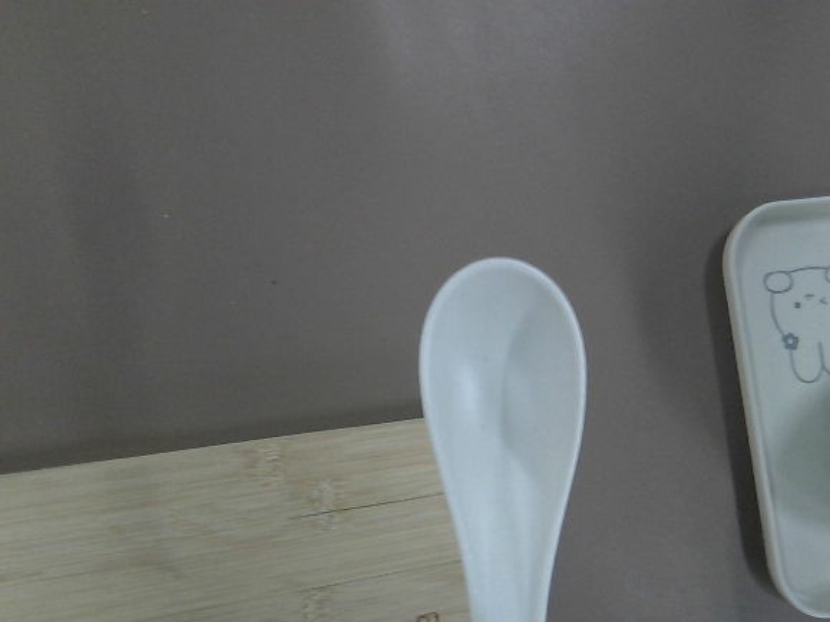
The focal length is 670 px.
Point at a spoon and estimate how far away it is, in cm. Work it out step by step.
Pixel: (502, 340)
Edge pixels: (440, 472), (572, 472)
Span in the image = 572 − 440 = 132 px
Real span ≈ 3.3 cm
Distance from the camera = focal length × real span / span in the image = 670 × 3.3 / 132 = 16.8 cm
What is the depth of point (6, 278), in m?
0.27
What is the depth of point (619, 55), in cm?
35.2
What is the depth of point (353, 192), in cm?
31.2
